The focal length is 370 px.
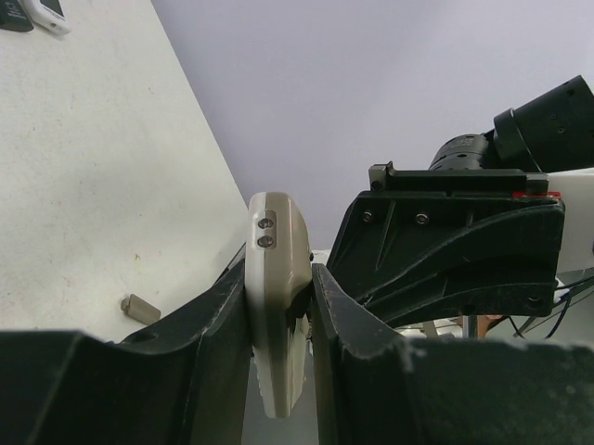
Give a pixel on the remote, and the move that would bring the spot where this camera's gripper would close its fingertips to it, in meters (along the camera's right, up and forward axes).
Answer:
(274, 232), offset (-0.002, 0.015, -0.029)

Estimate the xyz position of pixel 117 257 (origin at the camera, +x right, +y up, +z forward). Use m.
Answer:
(-0.195, -0.033, 0.397)

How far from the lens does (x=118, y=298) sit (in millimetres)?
378

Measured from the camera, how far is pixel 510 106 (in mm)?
730

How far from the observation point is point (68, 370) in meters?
0.034

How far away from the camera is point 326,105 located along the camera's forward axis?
2.530 feet

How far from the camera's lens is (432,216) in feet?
0.617

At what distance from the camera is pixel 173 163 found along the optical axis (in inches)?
22.95

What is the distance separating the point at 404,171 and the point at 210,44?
27.46 inches

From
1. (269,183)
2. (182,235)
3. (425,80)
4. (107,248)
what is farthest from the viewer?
(269,183)

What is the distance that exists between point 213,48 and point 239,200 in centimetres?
32.5

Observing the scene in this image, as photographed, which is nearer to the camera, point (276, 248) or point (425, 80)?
point (276, 248)

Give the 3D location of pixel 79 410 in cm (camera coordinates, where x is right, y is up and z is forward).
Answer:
(-2.1, -1.8, 3.6)

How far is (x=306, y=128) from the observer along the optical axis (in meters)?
0.790

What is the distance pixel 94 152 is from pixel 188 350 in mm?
432

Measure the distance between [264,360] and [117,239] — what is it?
13.01 inches

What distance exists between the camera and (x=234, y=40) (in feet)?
2.472

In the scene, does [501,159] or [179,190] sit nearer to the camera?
[501,159]
